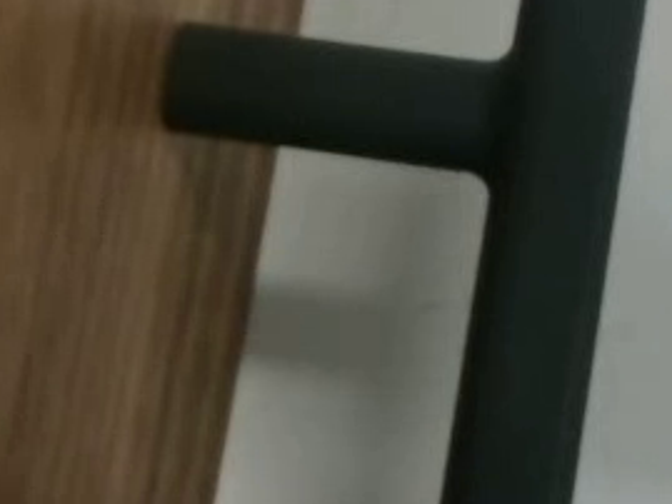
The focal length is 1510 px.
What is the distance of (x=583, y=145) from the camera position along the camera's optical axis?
0.162 metres

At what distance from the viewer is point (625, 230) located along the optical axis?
0.238 meters

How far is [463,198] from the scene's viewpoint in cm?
24.6

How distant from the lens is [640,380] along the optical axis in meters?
0.233

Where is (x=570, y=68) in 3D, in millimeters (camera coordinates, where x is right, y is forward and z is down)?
(25, 164, -20)

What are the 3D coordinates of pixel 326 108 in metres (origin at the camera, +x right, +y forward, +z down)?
(-0.001, 0.178, -0.017)

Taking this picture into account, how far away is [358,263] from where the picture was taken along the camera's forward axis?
0.814 ft

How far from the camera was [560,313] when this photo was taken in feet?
0.520

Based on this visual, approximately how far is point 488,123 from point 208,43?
0.036 meters

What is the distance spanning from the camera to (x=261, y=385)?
0.247 metres

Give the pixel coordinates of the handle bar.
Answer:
(520,338)

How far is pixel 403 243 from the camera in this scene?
0.810ft
